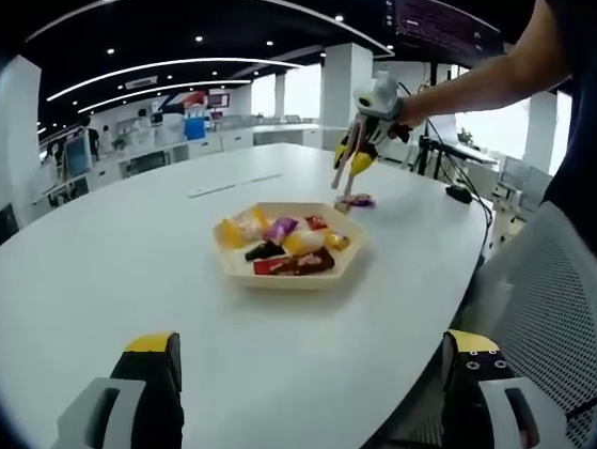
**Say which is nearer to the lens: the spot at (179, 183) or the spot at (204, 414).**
the spot at (204, 414)

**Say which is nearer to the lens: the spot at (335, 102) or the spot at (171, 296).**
the spot at (171, 296)

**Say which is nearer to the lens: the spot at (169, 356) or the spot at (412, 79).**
the spot at (169, 356)

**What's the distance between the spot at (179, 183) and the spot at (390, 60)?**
about 197in

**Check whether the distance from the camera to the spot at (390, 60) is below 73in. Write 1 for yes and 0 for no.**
0

